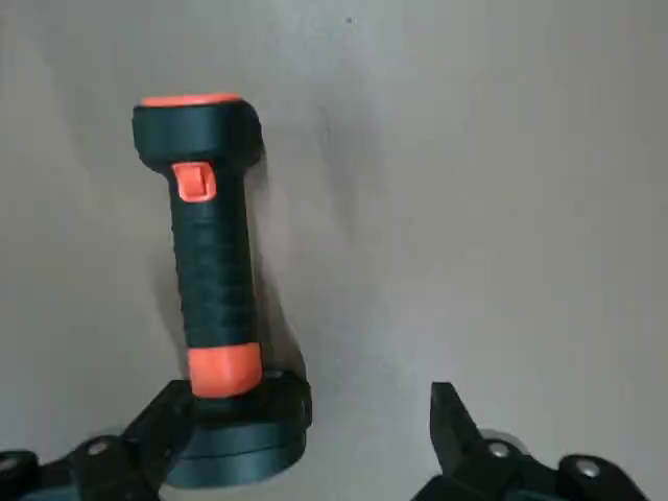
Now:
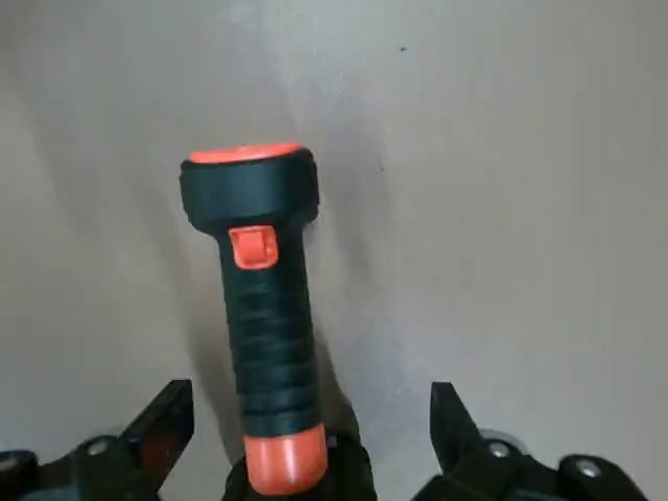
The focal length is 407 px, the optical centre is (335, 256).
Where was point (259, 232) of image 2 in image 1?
[197, 168]
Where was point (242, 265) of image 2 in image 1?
[184, 197]
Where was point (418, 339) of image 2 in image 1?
[358, 287]
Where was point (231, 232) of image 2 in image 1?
[174, 167]
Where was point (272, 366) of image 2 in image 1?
[210, 287]
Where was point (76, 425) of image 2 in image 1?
[51, 352]
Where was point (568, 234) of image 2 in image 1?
[496, 197]
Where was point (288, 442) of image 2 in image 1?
[223, 352]
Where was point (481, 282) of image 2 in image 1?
[417, 237]
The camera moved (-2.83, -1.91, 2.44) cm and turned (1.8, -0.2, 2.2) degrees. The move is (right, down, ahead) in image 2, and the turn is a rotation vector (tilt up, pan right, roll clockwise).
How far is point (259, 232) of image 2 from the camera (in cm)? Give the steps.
In image 1: (197, 168)
Lens distortion: small
Corrected for the turn = (197, 168) rotated by (-1.8, 0.2, -2.2) degrees = (196, 187)
Parallax in x = 196 - 259 = -63 px
Pixels from centre = 196 - 335 = -139 px
Depth = (focal length · move right - pixels from centre · move ahead) / parallax = (407 · (-2.83) - (-139) · 2.44) / (-63) = (-1151.81 - (-339.16)) / (-63) = -812.65 / (-63) = 12.9 cm
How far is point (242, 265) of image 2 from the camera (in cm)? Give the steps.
In image 1: (184, 197)
Lens distortion: small
Corrected for the turn = (184, 197) rotated by (-1.8, 0.2, -2.2) degrees = (184, 216)
Parallax in x = 184 - 242 = -58 px
Pixels from centre = 184 - 335 = -151 px
Depth = (focal length · move right - pixels from centre · move ahead) / parallax = (407 · (-2.83) - (-151) · 2.44) / (-58) = (-1151.81 - (-368.44)) / (-58) = -783.37 / (-58) = 13.5 cm
